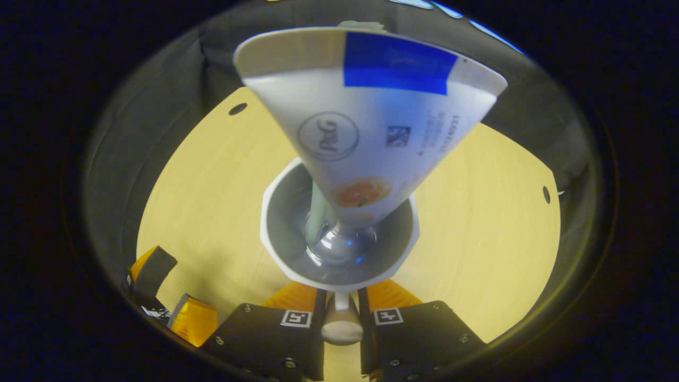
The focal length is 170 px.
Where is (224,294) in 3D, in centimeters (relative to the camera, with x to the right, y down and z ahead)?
(-17.3, 16.5, 16.6)

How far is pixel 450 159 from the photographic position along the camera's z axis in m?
0.221

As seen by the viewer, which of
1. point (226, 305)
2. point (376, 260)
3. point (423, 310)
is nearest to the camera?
point (423, 310)

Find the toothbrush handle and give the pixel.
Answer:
[319, 209]

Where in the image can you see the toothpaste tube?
[371, 144]

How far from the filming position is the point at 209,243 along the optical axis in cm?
19.5

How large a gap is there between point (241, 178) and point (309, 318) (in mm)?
237

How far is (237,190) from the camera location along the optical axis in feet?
0.730

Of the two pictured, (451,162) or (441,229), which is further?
(451,162)

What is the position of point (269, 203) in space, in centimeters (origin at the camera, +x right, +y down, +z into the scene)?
(-3.3, 0.4, 7.4)

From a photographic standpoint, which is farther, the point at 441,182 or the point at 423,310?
the point at 441,182

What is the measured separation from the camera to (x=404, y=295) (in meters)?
0.084

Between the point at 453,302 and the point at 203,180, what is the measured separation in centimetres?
45.1

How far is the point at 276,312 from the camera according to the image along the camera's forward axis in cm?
6.4

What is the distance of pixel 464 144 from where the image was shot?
0.230 meters

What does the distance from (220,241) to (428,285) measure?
28.8 cm

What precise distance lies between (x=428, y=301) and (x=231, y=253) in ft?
0.882

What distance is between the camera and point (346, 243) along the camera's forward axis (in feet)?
0.450

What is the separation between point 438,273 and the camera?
0.537 ft

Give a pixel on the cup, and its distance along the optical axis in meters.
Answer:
(276, 234), 0.078 meters
